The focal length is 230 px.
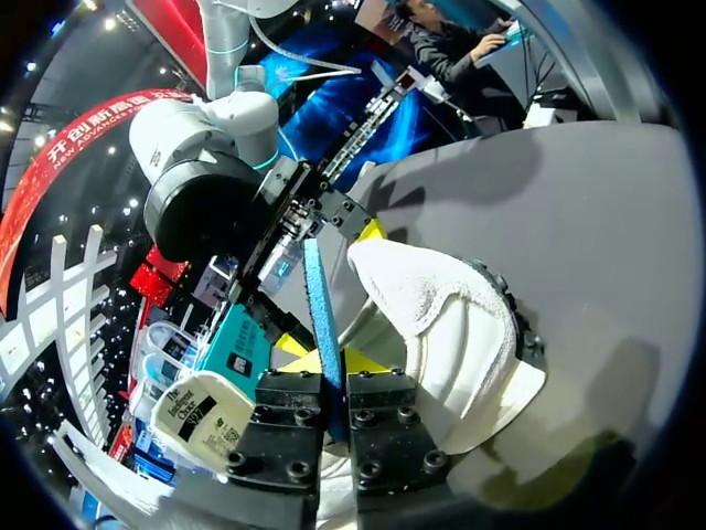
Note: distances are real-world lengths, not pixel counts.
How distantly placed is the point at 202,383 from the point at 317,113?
252.0 centimetres

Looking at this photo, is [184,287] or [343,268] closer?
[343,268]

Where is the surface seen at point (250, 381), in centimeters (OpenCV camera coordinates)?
(-19.2, 23.8, 40.6)

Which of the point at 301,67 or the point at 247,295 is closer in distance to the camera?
the point at 247,295

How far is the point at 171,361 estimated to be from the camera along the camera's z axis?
417.0cm

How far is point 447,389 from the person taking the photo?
0.077 meters

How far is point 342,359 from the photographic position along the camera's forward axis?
0.322ft

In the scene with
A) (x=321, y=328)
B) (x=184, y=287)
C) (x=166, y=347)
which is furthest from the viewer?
(x=184, y=287)

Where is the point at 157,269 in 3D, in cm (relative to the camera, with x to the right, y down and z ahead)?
(-496.2, 14.6, 470.5)

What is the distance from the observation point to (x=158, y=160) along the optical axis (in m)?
0.146

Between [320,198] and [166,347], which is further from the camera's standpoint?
[166,347]

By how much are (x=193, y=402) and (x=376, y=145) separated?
2406 millimetres

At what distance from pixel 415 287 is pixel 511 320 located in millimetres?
55

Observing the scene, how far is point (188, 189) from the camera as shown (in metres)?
0.102

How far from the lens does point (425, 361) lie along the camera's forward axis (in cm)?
7.9

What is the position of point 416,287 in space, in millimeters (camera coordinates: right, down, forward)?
(25, 8, 81)

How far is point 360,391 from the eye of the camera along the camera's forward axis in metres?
0.074

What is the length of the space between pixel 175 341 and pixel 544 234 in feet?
21.759

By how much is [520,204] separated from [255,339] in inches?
23.60

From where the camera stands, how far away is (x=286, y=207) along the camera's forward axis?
0.513 ft

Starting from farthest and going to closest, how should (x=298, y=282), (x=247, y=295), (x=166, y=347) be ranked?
(x=166, y=347)
(x=298, y=282)
(x=247, y=295)

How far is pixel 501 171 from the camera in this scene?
21.4cm

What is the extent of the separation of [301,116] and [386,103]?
916mm
